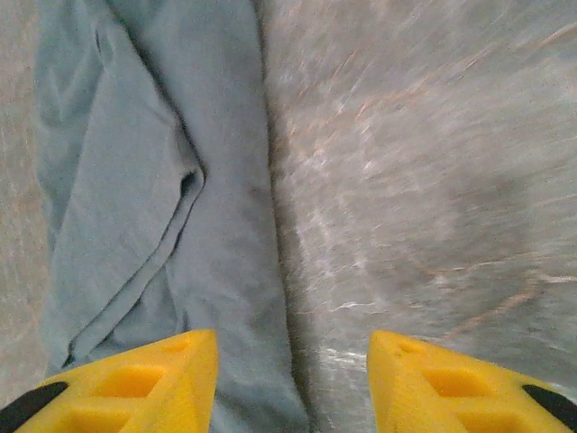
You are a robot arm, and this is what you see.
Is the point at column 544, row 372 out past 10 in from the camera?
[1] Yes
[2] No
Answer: [2]
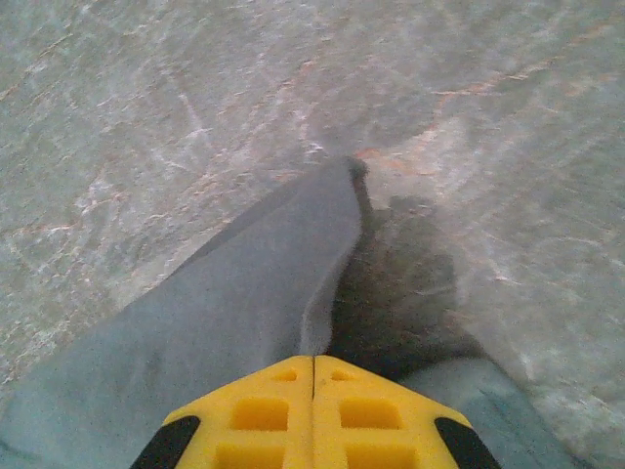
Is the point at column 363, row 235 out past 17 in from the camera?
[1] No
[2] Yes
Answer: [1]
